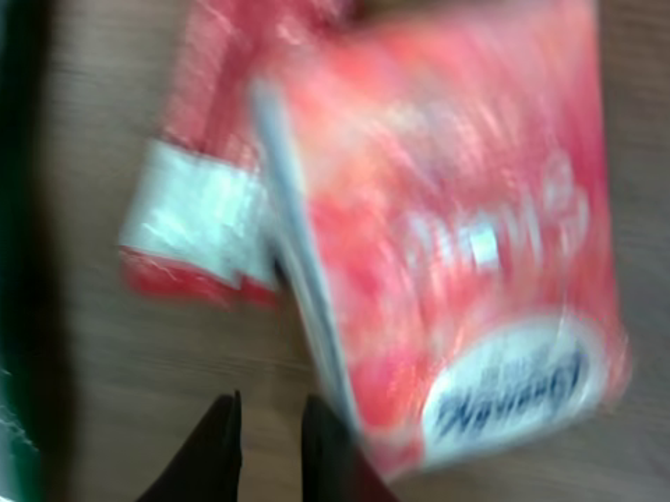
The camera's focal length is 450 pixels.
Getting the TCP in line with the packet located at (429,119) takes 25 mm right and 60 mm up.
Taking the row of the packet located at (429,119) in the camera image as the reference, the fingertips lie below it.
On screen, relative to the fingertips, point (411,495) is lower.
